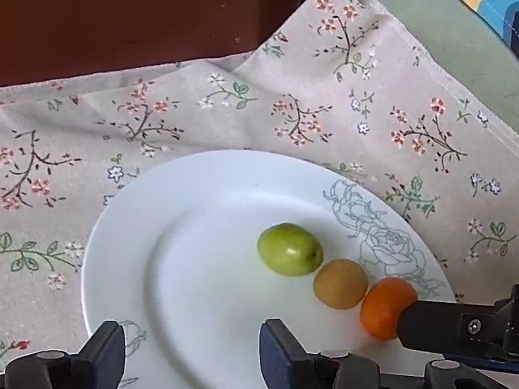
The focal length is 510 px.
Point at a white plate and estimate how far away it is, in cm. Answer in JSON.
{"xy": [172, 266], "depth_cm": 25.8}
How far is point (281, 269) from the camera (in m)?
0.266
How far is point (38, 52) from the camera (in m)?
0.313
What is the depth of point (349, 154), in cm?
35.8
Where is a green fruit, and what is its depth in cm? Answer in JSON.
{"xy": [290, 251], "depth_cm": 26.3}
